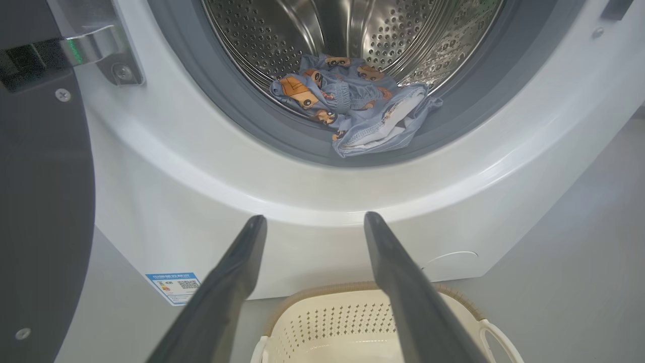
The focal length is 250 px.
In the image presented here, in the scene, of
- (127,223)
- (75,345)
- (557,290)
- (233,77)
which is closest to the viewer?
(233,77)

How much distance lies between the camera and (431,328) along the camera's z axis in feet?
0.18

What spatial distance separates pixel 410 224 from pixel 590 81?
0.24m

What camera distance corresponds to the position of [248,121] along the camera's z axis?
24.1 centimetres

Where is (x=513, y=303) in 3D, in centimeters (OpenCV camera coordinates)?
(36.6, 25.0, 45.2)

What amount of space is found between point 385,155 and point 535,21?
178 mm

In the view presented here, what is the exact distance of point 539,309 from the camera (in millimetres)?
443

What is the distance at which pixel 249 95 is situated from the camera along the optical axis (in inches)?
9.19

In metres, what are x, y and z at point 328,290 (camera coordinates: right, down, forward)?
(0.012, 0.162, 0.338)

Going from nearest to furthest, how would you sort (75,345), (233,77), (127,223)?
(233,77), (127,223), (75,345)

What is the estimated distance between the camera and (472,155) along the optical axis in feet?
0.95

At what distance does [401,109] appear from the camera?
27.5 cm

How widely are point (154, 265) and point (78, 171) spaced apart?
0.728 feet

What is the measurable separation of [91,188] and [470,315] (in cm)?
41.9

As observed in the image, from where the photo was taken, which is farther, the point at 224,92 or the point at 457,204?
the point at 457,204

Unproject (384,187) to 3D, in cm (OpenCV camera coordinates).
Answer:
(7.9, 1.9, 30.6)

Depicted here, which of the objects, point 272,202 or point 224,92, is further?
point 272,202

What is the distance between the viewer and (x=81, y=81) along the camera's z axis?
193mm

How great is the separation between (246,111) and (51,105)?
13.3cm

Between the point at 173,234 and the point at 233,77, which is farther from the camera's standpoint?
the point at 173,234

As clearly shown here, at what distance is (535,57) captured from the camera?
22.5 centimetres

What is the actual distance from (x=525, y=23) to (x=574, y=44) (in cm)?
5.6

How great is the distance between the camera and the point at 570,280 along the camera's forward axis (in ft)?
1.61
